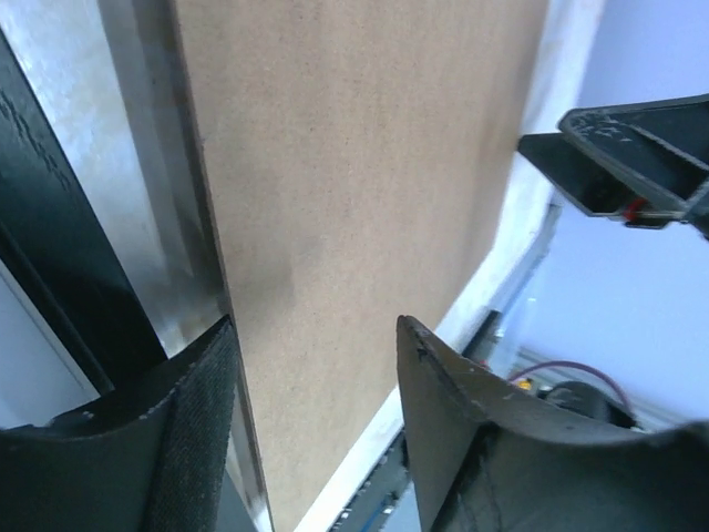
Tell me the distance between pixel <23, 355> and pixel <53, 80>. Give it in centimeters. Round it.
Approximately 6 centimeters.
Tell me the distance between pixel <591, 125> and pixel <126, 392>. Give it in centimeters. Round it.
Approximately 28 centimeters.
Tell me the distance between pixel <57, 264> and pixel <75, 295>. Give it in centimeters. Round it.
Approximately 1 centimeter.
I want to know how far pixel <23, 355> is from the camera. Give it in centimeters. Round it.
It's roughly 10 centimeters from the lens.
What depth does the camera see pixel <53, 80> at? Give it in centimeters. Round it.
I'd estimate 8 centimeters.
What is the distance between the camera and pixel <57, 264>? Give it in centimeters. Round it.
The camera is 10 centimeters from pixel <57, 264>.
